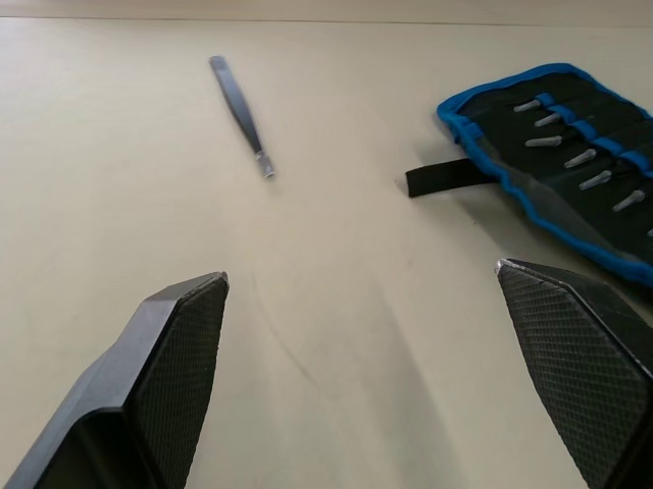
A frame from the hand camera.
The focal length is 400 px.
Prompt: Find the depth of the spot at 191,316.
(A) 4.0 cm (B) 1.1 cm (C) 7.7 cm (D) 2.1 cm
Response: C

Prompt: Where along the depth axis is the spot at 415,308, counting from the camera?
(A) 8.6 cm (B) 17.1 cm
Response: B

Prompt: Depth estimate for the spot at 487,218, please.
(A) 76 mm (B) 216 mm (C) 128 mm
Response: B

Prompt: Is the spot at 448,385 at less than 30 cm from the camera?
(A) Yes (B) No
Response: A

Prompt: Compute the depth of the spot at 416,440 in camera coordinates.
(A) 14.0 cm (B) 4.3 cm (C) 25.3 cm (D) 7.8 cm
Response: A

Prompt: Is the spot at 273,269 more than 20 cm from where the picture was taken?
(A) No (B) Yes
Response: A

